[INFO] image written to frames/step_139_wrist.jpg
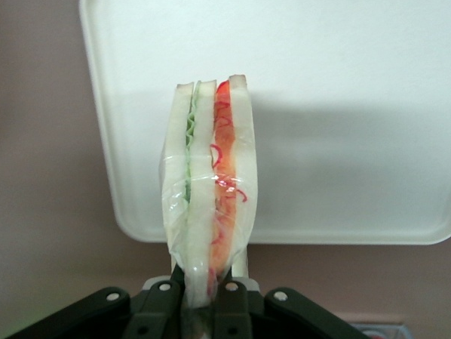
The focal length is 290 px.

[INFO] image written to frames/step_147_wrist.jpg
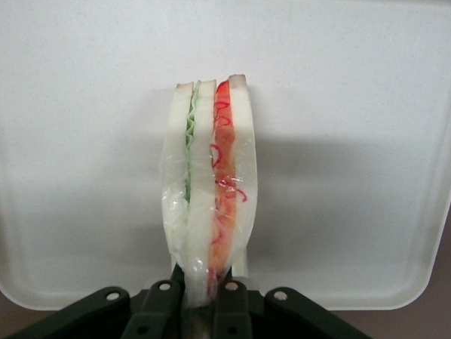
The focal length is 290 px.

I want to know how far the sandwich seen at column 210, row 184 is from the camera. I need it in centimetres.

about 14.7 centimeters

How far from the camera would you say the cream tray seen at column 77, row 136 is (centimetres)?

about 22.5 centimeters

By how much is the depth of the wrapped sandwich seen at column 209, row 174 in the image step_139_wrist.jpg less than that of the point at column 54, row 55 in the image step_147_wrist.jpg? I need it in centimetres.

5.8 centimeters

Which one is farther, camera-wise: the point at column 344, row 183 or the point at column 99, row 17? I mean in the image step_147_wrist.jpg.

the point at column 344, row 183

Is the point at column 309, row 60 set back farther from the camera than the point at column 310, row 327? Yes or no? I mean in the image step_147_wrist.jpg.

yes

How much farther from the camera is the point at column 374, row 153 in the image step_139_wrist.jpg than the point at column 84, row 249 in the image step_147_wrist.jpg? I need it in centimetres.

4.2 centimeters

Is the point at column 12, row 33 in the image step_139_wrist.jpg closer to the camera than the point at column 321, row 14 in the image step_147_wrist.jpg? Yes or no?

no

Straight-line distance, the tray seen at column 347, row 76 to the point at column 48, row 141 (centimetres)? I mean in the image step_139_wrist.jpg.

about 30.6 centimeters

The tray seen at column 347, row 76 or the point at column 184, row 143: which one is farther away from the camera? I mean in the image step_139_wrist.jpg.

the tray seen at column 347, row 76

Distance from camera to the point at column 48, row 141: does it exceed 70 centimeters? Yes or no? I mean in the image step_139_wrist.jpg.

no

